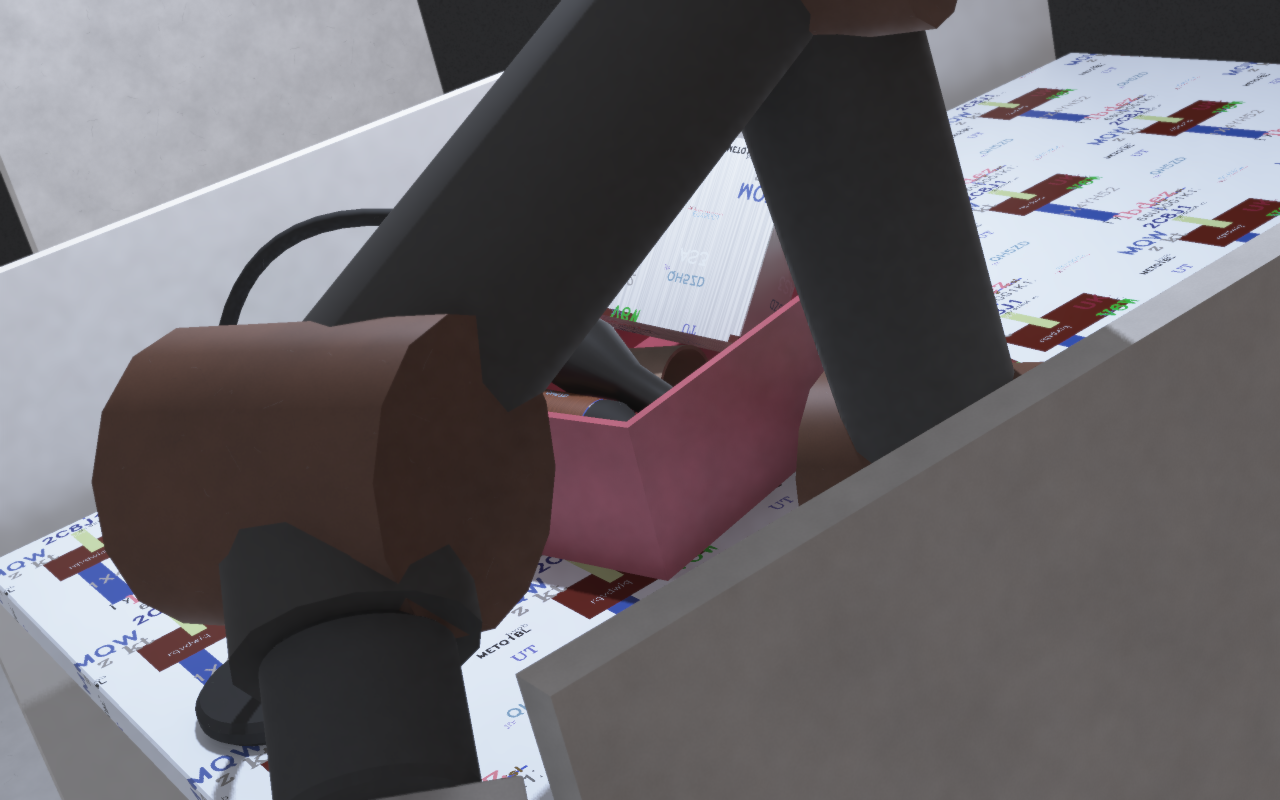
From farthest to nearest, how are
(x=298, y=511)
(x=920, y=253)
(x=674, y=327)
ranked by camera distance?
(x=674, y=327) → (x=920, y=253) → (x=298, y=511)

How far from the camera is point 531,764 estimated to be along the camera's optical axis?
103.2 centimetres

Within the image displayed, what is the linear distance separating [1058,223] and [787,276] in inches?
15.88

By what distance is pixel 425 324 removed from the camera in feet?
1.83

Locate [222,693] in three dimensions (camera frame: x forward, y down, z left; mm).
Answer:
(1159, 197, 281)

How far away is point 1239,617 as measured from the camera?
0.71 m

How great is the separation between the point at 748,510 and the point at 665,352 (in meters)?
0.18

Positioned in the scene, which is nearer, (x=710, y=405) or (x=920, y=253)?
(x=920, y=253)

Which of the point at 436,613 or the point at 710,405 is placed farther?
the point at 710,405

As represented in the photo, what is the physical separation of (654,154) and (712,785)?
0.22 m

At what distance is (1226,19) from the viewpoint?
11.240 feet

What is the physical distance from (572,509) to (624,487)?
0.06 m

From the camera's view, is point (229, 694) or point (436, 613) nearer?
point (436, 613)

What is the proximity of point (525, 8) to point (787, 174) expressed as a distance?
3198mm

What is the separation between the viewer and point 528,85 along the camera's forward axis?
604mm

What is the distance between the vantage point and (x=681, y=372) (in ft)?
4.70

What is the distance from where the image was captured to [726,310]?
4.353ft

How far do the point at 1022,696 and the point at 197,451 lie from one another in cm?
30.8

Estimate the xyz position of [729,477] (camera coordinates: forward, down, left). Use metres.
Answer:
(1.236, 0.056, -0.064)

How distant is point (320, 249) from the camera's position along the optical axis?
1.66m

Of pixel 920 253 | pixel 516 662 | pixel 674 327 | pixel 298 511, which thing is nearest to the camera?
pixel 298 511

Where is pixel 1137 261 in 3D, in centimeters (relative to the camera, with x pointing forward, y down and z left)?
(150.9, -12.1, -43.6)

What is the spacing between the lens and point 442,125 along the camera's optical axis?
1710mm
